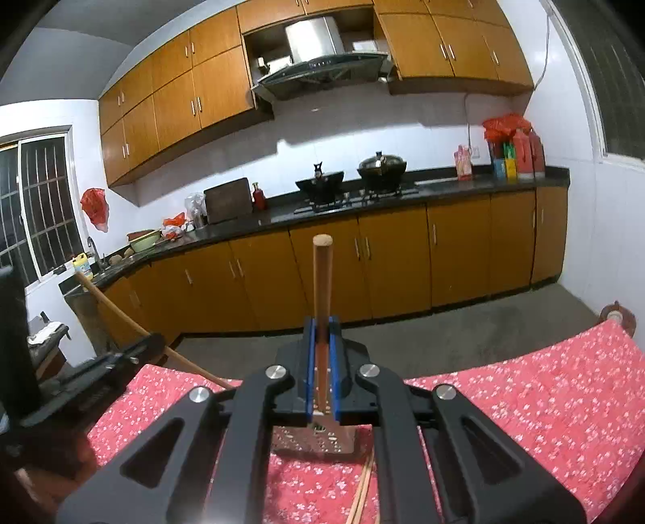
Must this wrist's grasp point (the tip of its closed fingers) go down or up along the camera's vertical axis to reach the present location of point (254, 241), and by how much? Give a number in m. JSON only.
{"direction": "up", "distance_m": 0.158}

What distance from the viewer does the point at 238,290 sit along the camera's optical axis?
1.511 metres

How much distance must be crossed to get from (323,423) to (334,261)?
117.1 cm

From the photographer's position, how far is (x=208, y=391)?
63mm

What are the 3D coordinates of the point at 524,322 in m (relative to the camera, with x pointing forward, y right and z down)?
(1.096, 1.227, 0.363)

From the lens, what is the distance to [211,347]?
1.612 metres

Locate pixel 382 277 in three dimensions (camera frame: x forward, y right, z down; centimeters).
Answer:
(138.4, 34.7, 8.3)

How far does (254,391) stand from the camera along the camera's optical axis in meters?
0.067

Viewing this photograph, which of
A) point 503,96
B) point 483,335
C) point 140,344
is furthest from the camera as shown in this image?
point 503,96

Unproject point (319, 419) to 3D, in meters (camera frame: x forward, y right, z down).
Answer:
(0.214, -0.002, 0.158)

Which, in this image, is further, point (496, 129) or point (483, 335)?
point (496, 129)

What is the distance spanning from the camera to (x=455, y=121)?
146.1cm

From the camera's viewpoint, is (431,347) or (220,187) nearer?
(431,347)

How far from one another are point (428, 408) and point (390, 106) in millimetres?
1922

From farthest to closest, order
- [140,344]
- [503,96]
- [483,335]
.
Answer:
[503,96] → [483,335] → [140,344]

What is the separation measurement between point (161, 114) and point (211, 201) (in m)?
0.861

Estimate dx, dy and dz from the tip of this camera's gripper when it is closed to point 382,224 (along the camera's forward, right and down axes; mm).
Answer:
(1140, 317, -237)

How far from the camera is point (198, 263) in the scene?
1.474 m

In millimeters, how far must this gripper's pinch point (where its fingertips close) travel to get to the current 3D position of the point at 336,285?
1308

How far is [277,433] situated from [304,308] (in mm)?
1267

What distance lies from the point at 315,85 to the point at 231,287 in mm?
1476

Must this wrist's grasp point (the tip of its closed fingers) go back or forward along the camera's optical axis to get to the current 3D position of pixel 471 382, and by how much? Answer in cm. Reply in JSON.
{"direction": "forward", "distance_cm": 19.5}

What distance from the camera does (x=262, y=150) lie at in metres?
1.724

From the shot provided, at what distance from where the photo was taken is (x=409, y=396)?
6.6 cm

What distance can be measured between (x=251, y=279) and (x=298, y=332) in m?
0.482

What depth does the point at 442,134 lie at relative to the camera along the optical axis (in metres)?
1.514

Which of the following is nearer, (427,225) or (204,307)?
(427,225)
